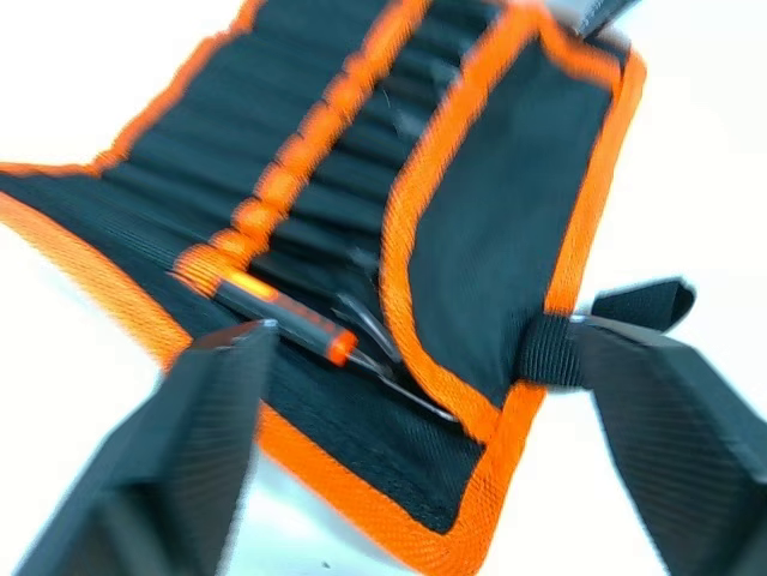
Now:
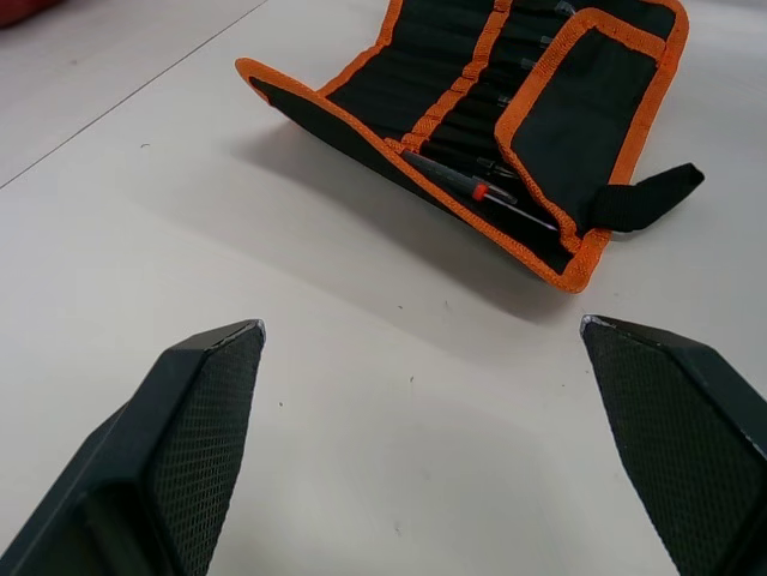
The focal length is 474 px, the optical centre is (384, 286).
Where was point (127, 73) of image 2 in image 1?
out of view
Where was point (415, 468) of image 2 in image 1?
out of view
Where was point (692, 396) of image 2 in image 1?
on the gripper
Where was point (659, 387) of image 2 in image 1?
on the gripper
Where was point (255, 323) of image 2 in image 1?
on the gripper
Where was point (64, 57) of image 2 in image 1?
out of view
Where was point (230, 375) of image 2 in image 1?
on the gripper
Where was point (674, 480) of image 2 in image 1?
on the gripper
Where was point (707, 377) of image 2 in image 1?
on the gripper
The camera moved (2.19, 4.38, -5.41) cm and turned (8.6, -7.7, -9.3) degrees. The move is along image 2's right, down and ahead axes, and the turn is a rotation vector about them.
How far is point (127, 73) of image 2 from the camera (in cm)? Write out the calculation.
In image 1: out of view, so can't triangulate
Depth by eye ≈ 31.1 cm
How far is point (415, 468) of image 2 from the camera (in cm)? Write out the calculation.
In image 1: out of view, so can't triangulate
Depth by eye ≈ 14.9 cm
